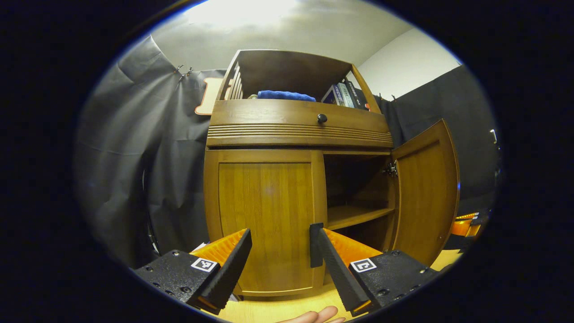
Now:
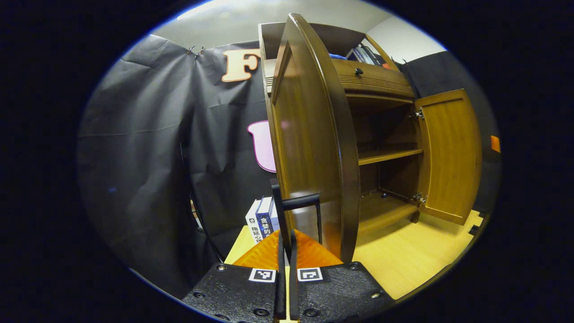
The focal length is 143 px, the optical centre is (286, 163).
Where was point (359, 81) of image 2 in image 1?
[321, 133]
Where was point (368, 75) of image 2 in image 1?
[336, 123]
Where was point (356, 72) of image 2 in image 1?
[319, 120]
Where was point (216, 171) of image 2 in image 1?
[173, 207]
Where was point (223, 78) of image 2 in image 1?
[196, 109]
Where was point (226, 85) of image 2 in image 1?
[198, 118]
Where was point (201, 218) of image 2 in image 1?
[157, 244]
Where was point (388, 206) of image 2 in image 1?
hidden
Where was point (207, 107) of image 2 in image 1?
[175, 140]
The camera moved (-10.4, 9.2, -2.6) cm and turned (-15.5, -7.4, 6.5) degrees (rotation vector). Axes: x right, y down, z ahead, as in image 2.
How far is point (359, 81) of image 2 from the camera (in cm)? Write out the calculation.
Same point in image 1: (321, 133)
Lens distortion: too large to triangulate
Estimated depth ~ 30.8 cm
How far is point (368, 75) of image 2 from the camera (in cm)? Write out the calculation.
Same point in image 1: (336, 123)
Lens distortion: too large to triangulate
Estimated depth ~ 30.7 cm
